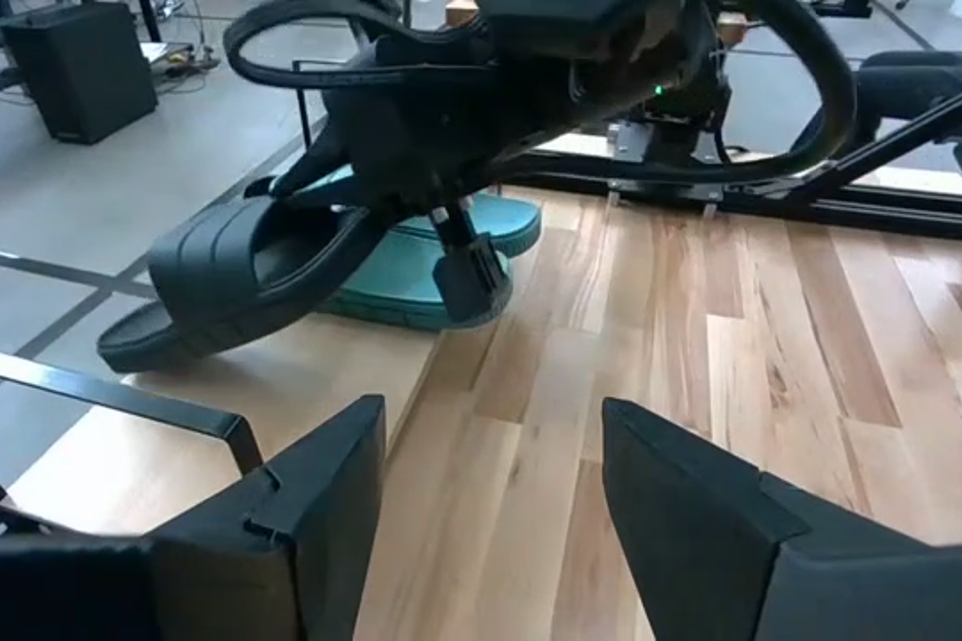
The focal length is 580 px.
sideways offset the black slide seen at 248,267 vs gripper 129 mm to the left.
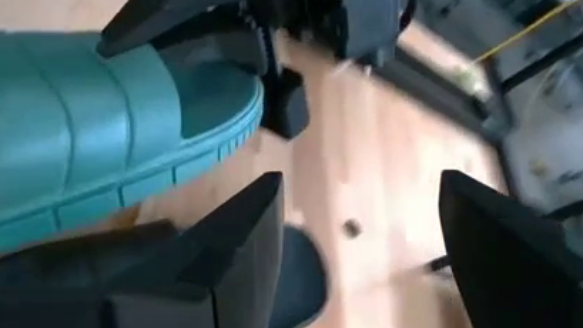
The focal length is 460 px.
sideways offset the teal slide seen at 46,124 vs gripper 103 mm to the left.
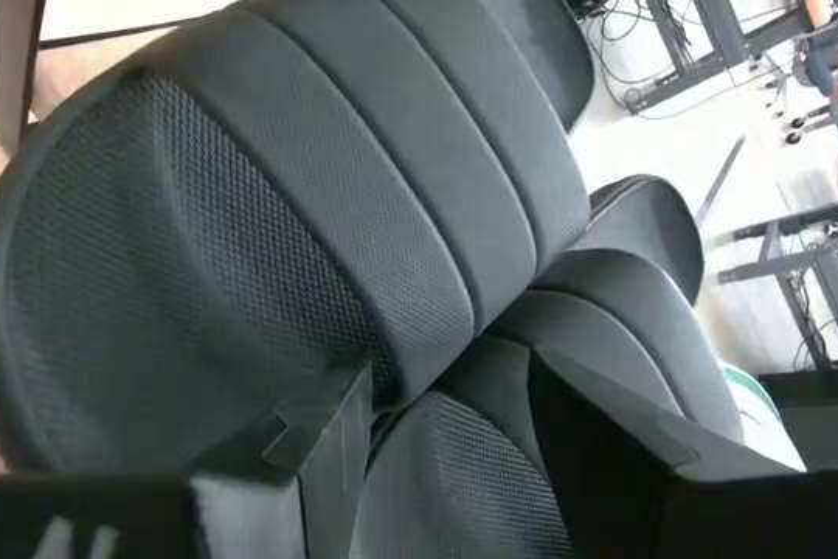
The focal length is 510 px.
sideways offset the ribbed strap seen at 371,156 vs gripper 19 mm to the left.
